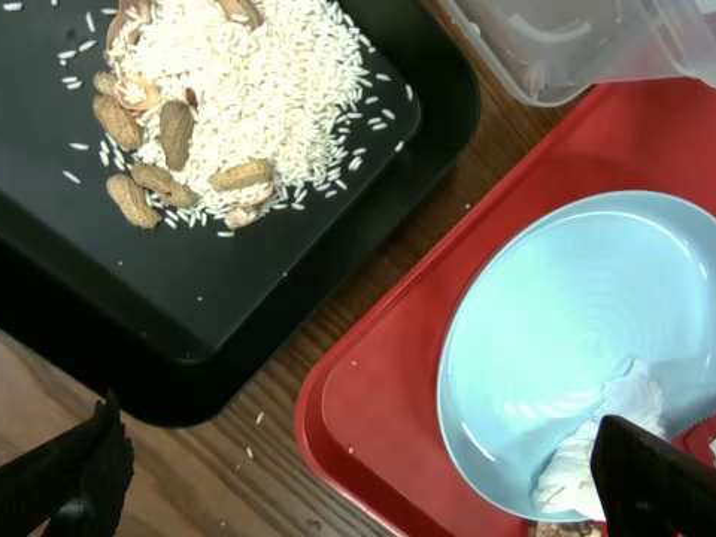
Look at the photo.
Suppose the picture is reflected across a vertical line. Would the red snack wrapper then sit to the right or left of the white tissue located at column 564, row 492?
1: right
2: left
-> 2
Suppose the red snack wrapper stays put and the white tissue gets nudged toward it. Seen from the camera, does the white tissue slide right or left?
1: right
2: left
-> 1
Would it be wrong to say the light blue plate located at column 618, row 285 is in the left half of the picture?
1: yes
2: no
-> 1
